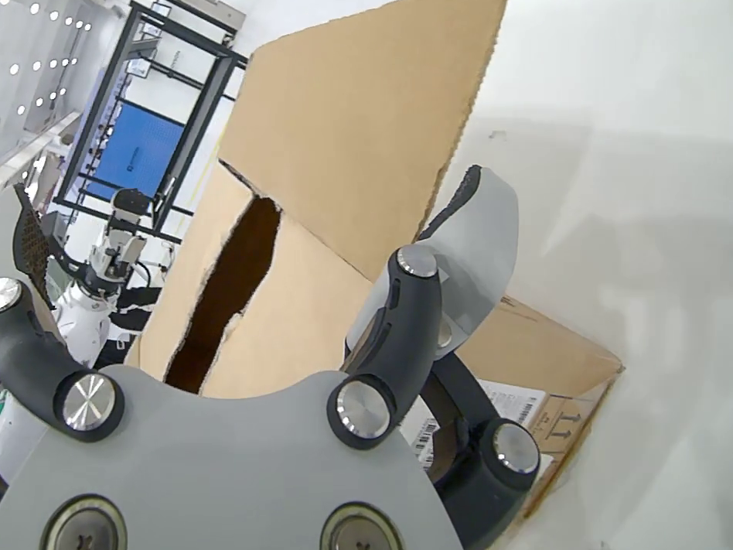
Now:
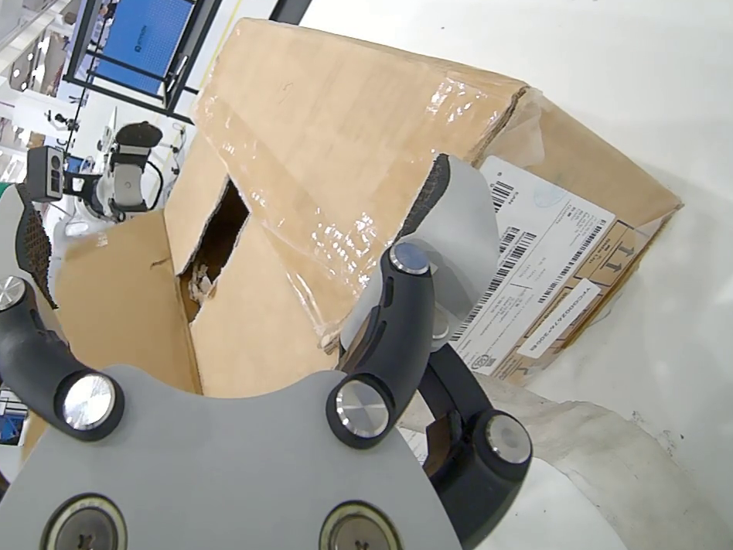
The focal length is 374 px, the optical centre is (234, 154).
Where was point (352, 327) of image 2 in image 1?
on the gripper
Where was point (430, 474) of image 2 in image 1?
on the gripper
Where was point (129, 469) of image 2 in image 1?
on the gripper
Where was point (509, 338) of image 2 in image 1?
hidden
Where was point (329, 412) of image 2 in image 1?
on the gripper
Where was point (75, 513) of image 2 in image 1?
on the gripper
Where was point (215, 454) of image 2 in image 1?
on the gripper
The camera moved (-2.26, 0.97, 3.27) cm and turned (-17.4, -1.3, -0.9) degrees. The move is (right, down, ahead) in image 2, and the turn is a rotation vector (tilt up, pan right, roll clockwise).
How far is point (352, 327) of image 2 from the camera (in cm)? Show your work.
Match in image 1: it moves with the camera, so can't triangulate
Estimated depth ~ 8.4 cm
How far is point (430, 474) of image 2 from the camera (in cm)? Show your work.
Match in image 1: it moves with the camera, so can't triangulate
Estimated depth ~ 7.0 cm
